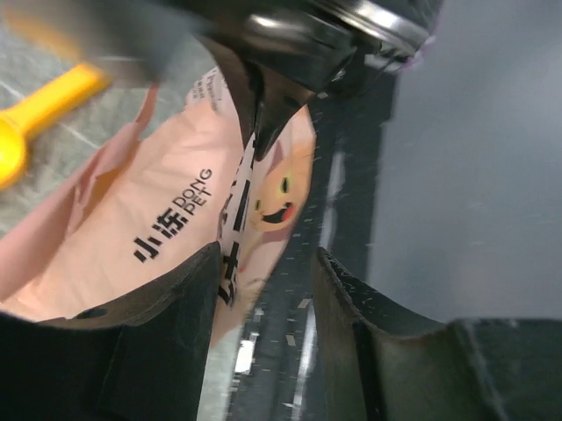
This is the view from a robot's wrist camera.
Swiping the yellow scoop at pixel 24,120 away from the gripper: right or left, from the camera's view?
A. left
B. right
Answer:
A.
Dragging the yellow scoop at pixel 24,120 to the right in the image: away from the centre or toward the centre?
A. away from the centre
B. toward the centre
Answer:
B.
